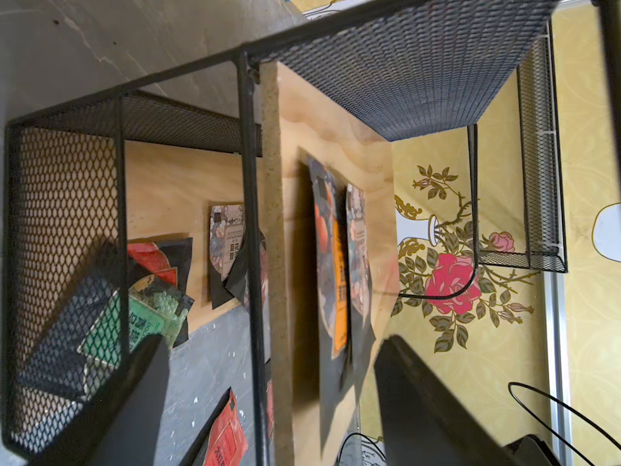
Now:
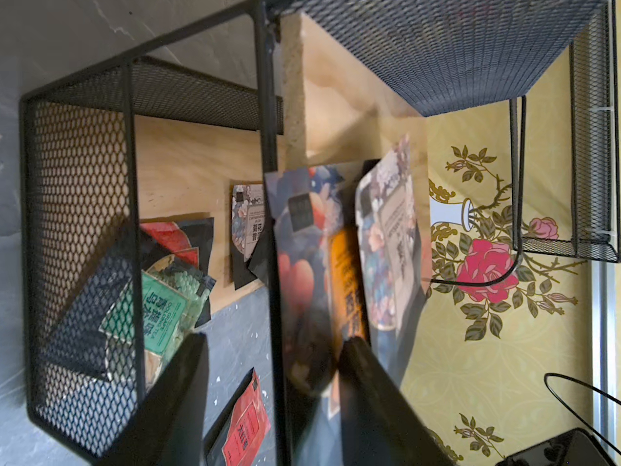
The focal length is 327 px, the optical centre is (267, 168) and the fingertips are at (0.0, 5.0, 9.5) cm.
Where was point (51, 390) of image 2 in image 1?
[30, 413]
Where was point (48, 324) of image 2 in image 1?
[29, 345]
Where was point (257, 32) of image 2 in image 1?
[240, 76]
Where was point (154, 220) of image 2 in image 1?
[134, 241]
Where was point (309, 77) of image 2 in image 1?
[283, 115]
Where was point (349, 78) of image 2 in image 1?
[319, 114]
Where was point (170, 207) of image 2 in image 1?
[150, 228]
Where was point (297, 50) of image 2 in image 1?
[274, 93]
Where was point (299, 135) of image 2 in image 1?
[276, 165]
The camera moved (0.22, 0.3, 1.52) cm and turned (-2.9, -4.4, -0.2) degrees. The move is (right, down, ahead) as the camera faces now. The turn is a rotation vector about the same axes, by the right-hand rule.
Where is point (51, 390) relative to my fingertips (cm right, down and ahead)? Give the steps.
Match in image 1: (30, 413)
Lens distortion: small
With the camera's turn undone = (30, 413) rotated by (2.9, 4.4, 0.2) degrees = (73, 376)
Disparity in x = 73 - 51 = 22 px
Pixels from centre = 73 - 267 = -194 px
Depth = (focal length · move right - pixels from centre · move ahead) / disparity = (327 · 0.22 - (-194) · 1.52) / 22 = (71.94 - (-294.88)) / 22 = 366.82 / 22 = 16.7 cm
Right of the camera ≈ -11.0 cm
Down from the camera ≈ 10.6 cm
Offset = (right, down, depth) - fingertips = (-11.0, 10.6, 16.7) - (0.0, 5.0, 9.5) = (-11.0, 5.6, 7.2) cm
Between the fingers? no
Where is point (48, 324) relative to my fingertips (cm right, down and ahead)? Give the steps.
Match in image 1: (29, 345)
Lens distortion: small
With the camera's turn undone = (29, 345) rotated by (2.9, 4.4, 0.2) degrees = (70, 315)
Disparity in x = 70 - 48 = 22 px
Pixels from centre = 70 - 267 = -197 px
Depth = (focal length · move right - pixels from centre · move ahead) / disparity = (327 · 0.22 - (-197) · 1.52) / 22 = (71.94 - (-299.44)) / 22 = 371.38 / 22 = 16.9 cm
Right of the camera ≈ -11.3 cm
Down from the camera ≈ 7.6 cm
Offset = (right, down, depth) - fingertips = (-11.3, 7.6, 16.9) - (0.0, 5.0, 9.5) = (-11.3, 2.6, 7.4) cm
Between the fingers? no
